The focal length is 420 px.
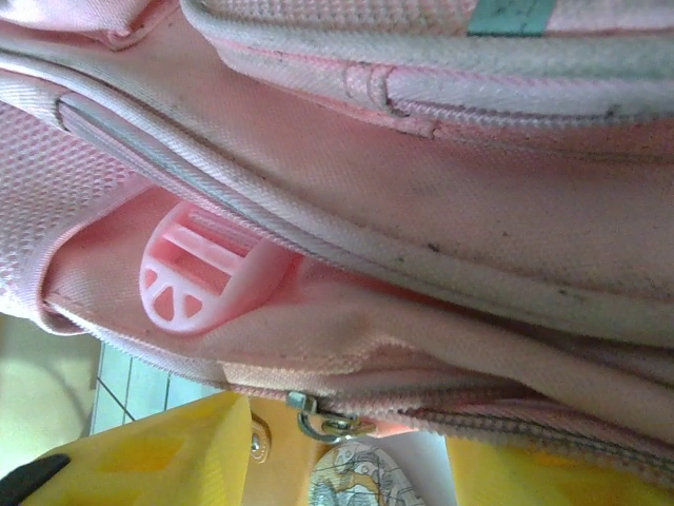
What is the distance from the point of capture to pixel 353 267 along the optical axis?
0.079 m

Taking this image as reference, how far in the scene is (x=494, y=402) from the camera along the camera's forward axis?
71mm

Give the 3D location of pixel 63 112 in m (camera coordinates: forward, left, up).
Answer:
(0.106, 0.070, 0.037)

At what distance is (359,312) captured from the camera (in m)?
0.077

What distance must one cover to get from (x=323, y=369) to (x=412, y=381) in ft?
0.053

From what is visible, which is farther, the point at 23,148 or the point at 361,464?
the point at 361,464

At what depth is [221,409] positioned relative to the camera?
0.079m

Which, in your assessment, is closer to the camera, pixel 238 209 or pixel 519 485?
pixel 519 485

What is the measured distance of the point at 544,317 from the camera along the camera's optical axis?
0.066 m

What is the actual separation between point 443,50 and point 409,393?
56mm

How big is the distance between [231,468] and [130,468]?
19 mm

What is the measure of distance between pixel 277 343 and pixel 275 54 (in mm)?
55

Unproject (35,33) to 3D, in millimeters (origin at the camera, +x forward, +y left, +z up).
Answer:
(119, 87, 65)

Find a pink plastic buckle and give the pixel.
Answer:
[201, 269]

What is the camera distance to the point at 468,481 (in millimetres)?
78

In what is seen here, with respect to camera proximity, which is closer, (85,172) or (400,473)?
(85,172)

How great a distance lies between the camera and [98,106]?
0.332ft

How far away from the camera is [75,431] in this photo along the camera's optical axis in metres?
0.595
